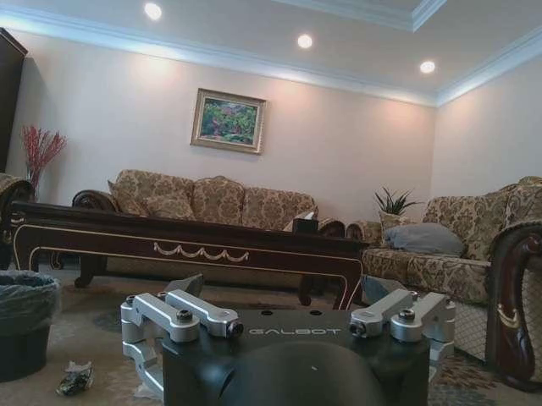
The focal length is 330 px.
(1) Depth reading at the wrapper located at column 74, row 378? Answer in feet. Answer in a sentence.
Solution: The wrapper located at column 74, row 378 appears at a camera distance of 2.8 feet.
(2) How far off is the bin located at column 24, row 326 from the wrapper located at column 74, row 378? Answer in feet. Answer in a sentence.
Solution: Measured in 3D, the distance from the wrapper located at column 74, row 378 to the bin located at column 24, row 326 is 0.7 feet.
(3) The spot at pixel column 246, row 179 is how far from the camera? Answer in feet. Answer in a sentence.
Solution: The range from the camera to the spot at pixel column 246, row 179 is 11.7 feet.
